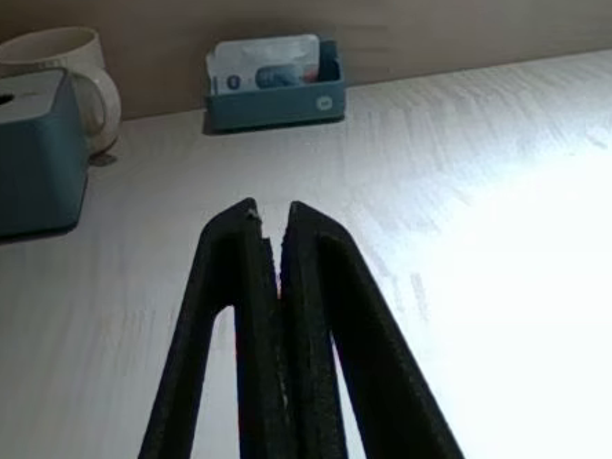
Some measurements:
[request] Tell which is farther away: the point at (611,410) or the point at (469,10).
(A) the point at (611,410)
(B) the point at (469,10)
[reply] B
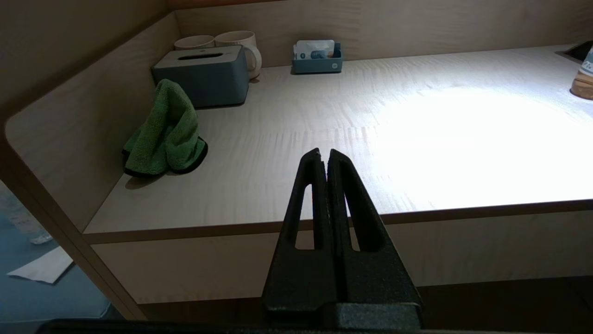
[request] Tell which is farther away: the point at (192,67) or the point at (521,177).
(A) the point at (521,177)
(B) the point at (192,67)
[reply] B
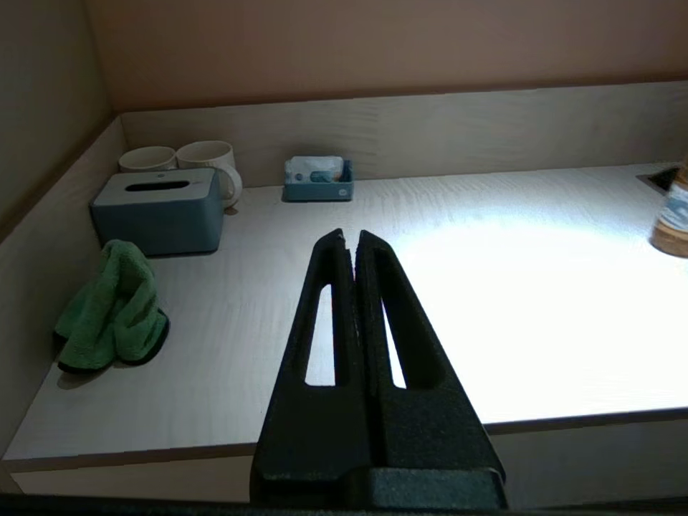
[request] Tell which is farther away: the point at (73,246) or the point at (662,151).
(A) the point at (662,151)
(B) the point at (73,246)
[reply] A
